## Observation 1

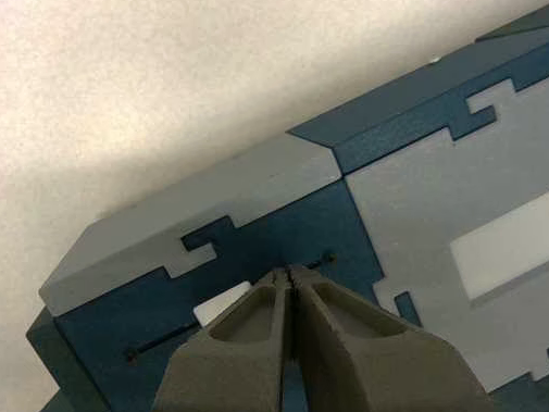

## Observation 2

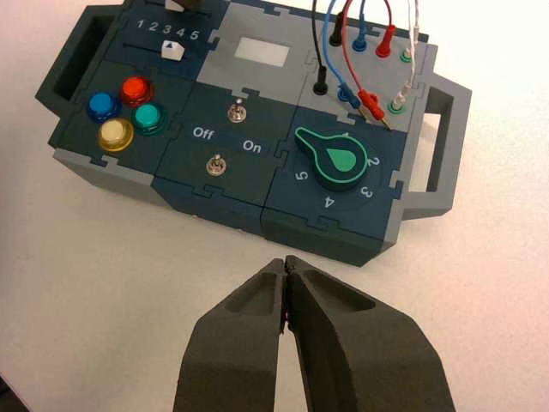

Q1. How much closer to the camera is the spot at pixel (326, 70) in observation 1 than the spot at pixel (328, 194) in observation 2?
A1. 7.6 cm

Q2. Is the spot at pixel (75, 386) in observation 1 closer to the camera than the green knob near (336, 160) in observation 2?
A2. yes

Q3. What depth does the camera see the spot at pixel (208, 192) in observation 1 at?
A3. approx. 15.9 cm

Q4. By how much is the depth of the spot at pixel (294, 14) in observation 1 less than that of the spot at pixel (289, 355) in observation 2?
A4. 12.7 cm

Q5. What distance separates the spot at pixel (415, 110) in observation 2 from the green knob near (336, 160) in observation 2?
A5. approx. 9.5 cm

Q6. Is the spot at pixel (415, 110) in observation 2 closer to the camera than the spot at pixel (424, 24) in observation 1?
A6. no

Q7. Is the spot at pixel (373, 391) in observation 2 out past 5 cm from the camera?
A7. yes

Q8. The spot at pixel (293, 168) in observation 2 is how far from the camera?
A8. approx. 30.9 cm

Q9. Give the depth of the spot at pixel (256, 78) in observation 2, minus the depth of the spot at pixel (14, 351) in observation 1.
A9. 11.1 cm

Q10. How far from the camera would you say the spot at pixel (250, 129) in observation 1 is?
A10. approx. 22.5 cm

